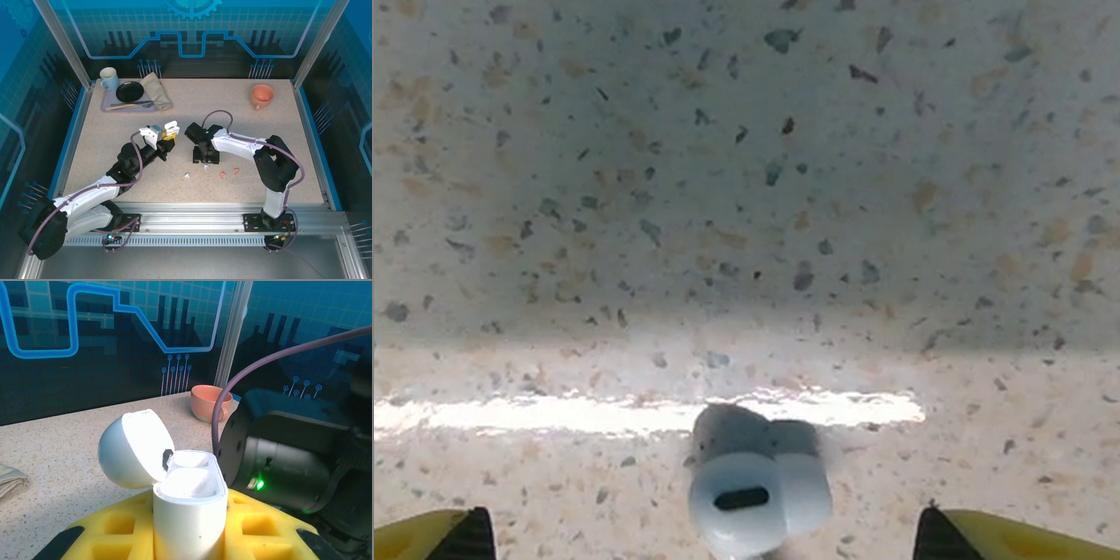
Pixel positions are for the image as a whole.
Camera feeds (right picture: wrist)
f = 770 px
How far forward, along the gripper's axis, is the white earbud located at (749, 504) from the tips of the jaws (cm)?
2.0 centimeters from the fingertips.
